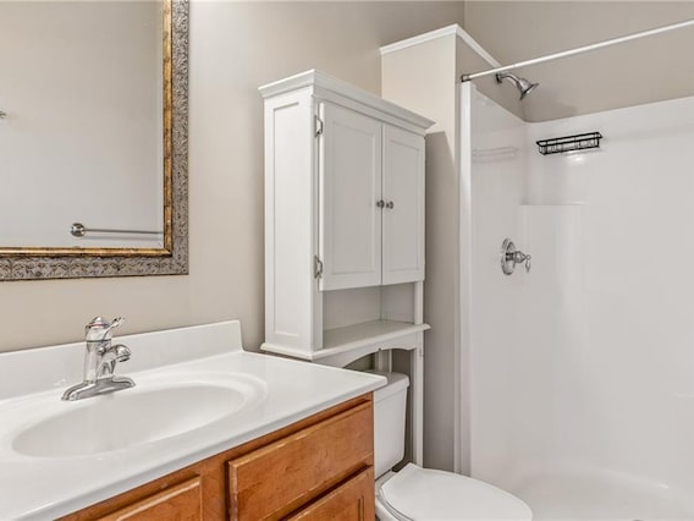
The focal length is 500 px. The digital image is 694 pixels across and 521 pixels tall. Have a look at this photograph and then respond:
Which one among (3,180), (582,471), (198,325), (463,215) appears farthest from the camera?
(582,471)

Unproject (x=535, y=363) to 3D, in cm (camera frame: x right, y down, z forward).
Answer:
(97, 53, 260)

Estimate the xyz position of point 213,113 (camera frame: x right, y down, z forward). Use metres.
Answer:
(-0.39, -0.43, 1.44)

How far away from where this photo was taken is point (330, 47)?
74.6 inches

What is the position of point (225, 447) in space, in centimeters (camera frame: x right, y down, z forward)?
(-20, 30, 80)

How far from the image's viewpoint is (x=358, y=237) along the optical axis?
1.64m

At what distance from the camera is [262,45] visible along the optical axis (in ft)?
5.26

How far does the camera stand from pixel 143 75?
129 centimetres

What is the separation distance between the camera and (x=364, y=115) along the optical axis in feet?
5.40

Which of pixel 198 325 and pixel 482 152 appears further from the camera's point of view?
pixel 482 152

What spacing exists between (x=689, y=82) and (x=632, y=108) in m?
0.24

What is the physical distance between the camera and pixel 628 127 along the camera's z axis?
2439mm

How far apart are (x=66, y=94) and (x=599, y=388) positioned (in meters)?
2.54

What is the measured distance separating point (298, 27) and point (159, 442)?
1.48 meters

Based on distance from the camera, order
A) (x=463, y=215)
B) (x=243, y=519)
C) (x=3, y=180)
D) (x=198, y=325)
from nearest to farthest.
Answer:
1. (x=243, y=519)
2. (x=3, y=180)
3. (x=198, y=325)
4. (x=463, y=215)

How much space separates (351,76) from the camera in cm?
201

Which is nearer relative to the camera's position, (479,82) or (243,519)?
(243,519)

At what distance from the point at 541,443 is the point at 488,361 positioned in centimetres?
71

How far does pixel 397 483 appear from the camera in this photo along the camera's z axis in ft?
5.55

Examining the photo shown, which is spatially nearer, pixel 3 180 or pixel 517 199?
pixel 3 180

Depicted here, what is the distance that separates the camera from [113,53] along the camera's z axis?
1225mm

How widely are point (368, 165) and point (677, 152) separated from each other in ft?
5.23

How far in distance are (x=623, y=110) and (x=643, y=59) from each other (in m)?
0.25
